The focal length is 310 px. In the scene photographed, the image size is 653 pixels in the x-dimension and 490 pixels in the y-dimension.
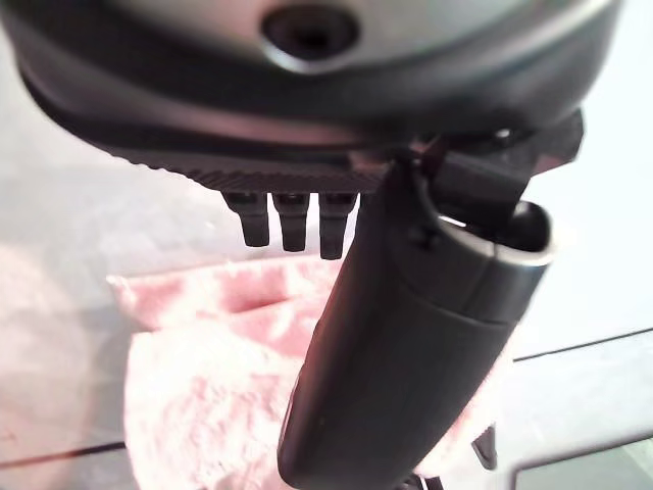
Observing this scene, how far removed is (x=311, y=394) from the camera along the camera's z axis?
79 mm

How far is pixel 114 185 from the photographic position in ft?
0.85

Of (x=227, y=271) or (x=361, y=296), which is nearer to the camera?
(x=361, y=296)

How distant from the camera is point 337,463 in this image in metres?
0.08

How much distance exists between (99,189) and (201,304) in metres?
0.13

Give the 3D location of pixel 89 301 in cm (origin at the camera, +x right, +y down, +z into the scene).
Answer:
(-23.2, 4.0, 29.8)

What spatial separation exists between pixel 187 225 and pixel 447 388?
26.9 cm

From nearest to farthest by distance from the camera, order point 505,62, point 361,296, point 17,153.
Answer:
point 505,62, point 361,296, point 17,153

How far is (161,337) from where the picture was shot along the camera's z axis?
0.28 meters

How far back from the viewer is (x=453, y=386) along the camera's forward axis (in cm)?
6.2

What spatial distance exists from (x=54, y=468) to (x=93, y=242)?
1.061ft

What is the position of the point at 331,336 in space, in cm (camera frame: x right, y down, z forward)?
(0.1, 1.8, 7.1)

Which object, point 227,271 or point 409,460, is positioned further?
point 227,271

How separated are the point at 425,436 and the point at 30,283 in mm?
371

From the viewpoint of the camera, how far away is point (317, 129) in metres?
0.05

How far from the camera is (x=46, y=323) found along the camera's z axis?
0.996ft

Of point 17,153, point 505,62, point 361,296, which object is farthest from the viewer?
point 17,153

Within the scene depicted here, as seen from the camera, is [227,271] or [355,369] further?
[227,271]

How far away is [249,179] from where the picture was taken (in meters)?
0.08

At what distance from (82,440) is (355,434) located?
0.45m

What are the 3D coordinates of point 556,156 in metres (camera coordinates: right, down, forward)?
(0.041, -0.018, 0.055)

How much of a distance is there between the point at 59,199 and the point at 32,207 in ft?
0.09

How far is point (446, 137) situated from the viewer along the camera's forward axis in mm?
51
